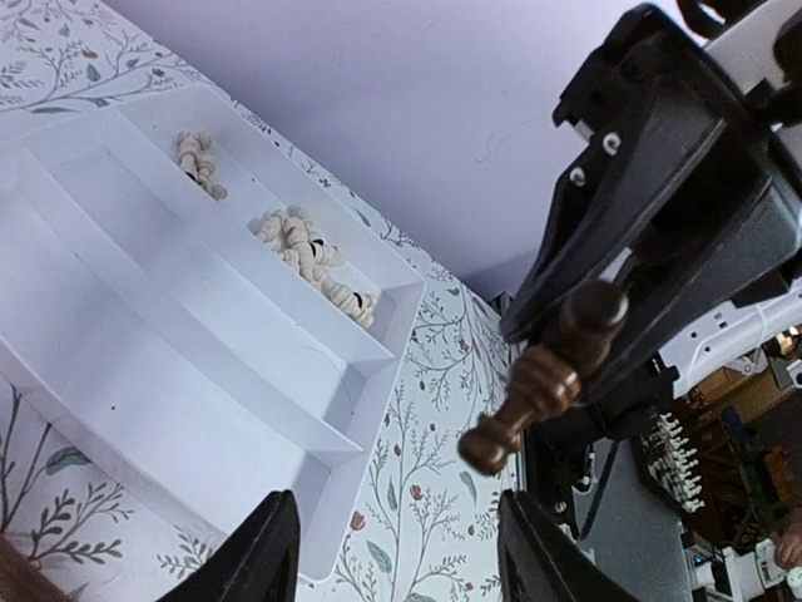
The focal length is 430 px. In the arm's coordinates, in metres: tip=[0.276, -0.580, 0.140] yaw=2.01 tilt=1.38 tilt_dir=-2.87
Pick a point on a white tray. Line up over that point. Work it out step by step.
White tray: pixel (152, 335)
Where the gripper would land: (398, 511)
Error right in the image ≈ -0.071 m
Error up in the image ≈ 0.103 m
Image right, in the arm's axes = (cos(yaw), sin(yaw)) = (cos(2.01), sin(2.01)) = (-0.425, 0.905)
Image up, in the arm's axes = (-sin(yaw), cos(yaw)) = (-0.905, -0.425)
Move = error right * image right + error up * image up = -0.071 * (-0.425, 0.905) + 0.103 * (-0.905, -0.425) = (-0.063, -0.108) m
New position = tip + move = (0.276, -0.580) + (-0.063, -0.108) = (0.213, -0.688) m
Distance to move = sqrt((-0.063)^2 + (-0.108)^2) = 0.125 m
Lined up already (within 0.02 m)? 0.125 >= 0.02, so no
